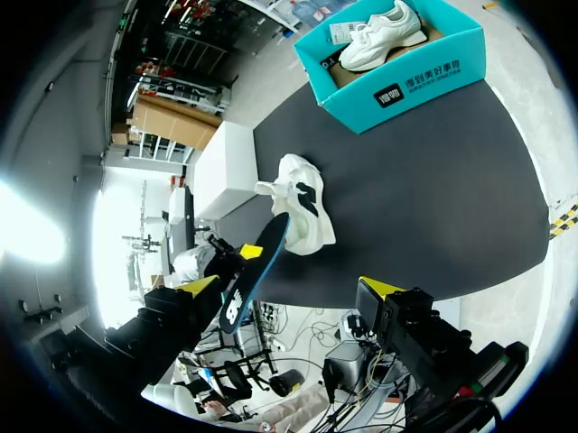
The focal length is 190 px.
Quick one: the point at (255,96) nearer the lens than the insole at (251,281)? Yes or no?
no

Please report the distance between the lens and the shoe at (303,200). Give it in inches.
17.9

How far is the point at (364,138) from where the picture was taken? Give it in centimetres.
41.2

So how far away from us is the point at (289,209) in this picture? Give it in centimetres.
44.7

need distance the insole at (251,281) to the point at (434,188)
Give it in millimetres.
383

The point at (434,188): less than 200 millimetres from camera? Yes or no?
no

